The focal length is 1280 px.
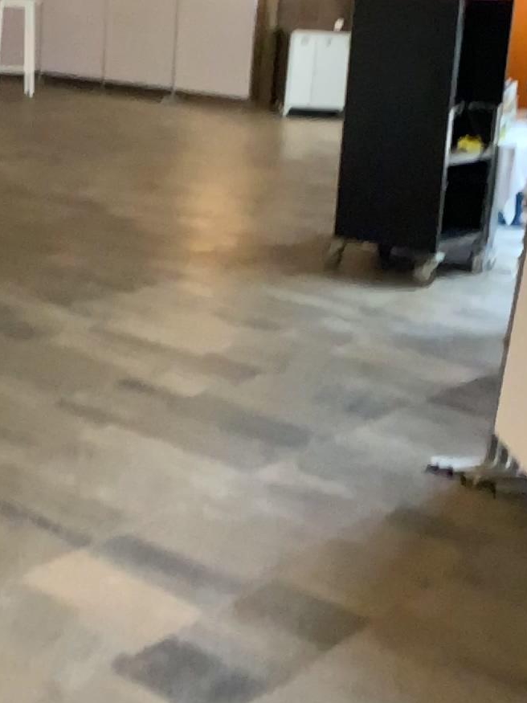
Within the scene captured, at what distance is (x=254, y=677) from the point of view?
2.92 meters

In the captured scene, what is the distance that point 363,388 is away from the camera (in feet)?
16.4

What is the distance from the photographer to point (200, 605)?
3.22 metres

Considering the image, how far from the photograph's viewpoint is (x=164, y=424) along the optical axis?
14.5ft

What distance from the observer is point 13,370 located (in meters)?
4.80

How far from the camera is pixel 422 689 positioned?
294 centimetres

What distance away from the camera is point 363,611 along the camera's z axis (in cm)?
327

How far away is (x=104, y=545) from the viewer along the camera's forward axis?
3.50 metres
